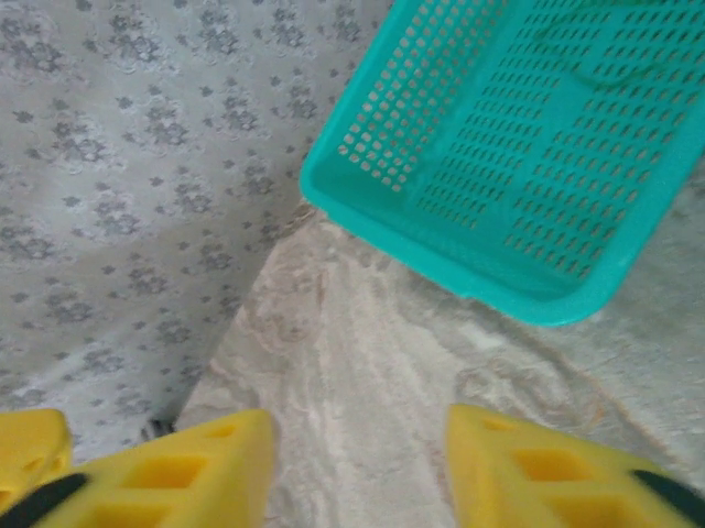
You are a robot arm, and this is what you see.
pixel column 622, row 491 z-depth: 2 inches
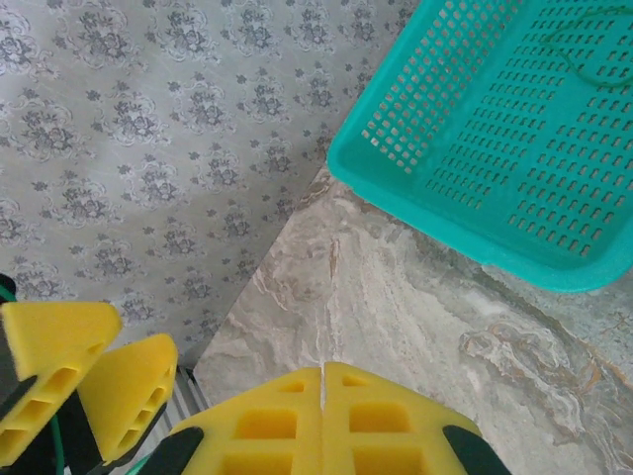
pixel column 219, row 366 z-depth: 21 inches
